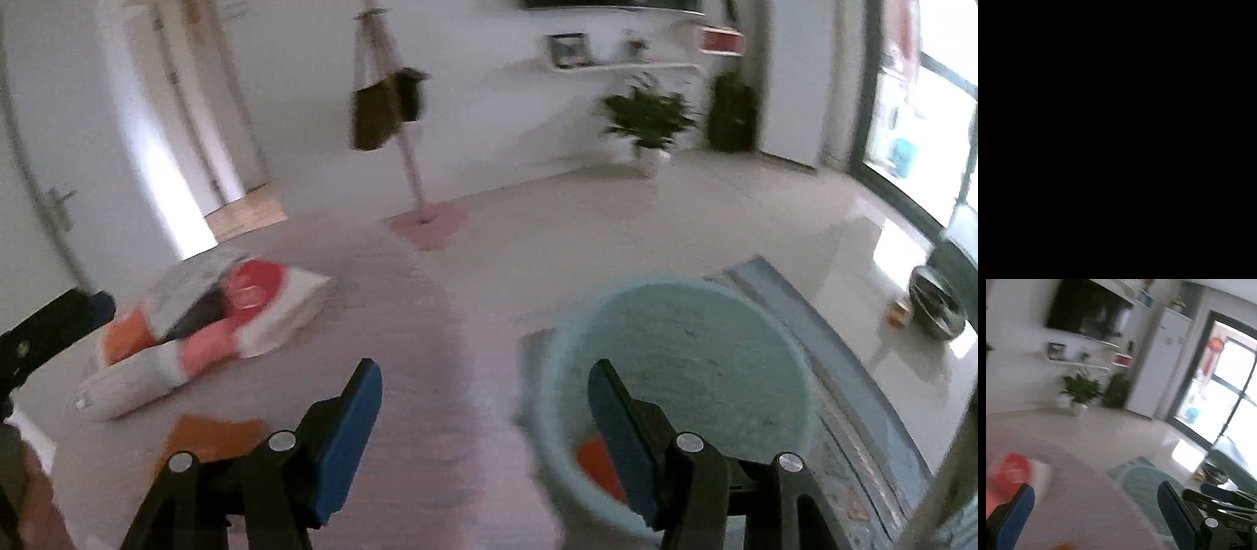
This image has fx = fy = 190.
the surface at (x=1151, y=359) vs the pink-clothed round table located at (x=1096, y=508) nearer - the pink-clothed round table located at (x=1096, y=508)
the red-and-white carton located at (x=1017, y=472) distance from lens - 0.2 meters
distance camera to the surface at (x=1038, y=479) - 0.2 meters
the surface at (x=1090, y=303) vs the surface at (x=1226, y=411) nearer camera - the surface at (x=1090, y=303)
